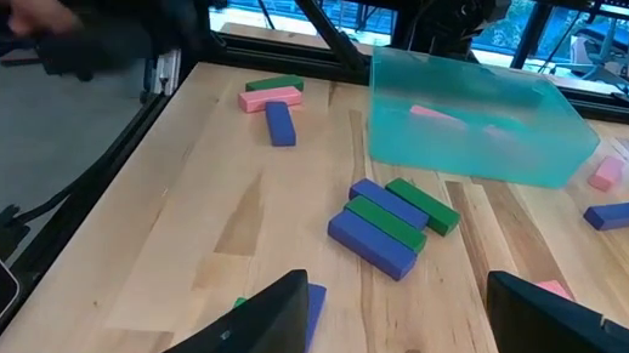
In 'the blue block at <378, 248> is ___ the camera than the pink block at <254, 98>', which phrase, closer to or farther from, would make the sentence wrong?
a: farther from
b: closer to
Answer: a
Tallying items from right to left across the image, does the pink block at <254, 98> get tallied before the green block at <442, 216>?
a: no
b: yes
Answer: a
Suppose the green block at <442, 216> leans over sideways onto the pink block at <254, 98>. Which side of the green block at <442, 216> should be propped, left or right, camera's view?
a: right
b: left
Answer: b
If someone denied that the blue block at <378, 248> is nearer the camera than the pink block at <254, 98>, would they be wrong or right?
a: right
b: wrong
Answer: b
